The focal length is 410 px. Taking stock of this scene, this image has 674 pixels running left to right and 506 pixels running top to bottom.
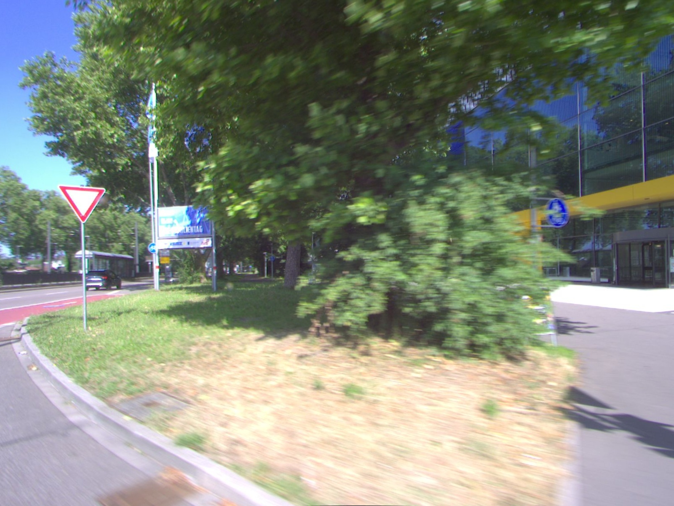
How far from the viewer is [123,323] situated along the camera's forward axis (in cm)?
989

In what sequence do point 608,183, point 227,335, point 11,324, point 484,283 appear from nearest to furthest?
point 484,283
point 227,335
point 11,324
point 608,183

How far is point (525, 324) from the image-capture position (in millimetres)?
5791

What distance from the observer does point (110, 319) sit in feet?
33.8

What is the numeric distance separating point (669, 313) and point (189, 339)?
14158 mm

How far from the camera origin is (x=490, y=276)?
630cm

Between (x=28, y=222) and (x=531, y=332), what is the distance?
87.4 meters

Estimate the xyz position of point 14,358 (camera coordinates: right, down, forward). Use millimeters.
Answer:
(-5522, 1736, 7352)

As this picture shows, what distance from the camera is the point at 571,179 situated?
5264 cm

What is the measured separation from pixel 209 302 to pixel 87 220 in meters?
5.95

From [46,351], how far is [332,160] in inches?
224

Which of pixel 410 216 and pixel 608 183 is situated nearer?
pixel 410 216

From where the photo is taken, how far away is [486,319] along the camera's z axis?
5143 millimetres

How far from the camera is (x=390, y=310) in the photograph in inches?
290

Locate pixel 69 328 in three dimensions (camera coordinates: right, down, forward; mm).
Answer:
(-5931, 1619, 9470)

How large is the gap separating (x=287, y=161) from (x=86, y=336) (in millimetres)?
5363

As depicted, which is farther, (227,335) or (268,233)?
(227,335)

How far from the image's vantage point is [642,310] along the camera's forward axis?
1359 centimetres

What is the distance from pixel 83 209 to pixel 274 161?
5.10 meters

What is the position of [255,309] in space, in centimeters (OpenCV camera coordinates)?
(-240, 162, 1240)

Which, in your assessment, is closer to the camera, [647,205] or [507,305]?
[507,305]

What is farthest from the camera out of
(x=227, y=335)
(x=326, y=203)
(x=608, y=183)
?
(x=608, y=183)

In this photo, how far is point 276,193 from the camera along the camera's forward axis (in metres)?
5.76
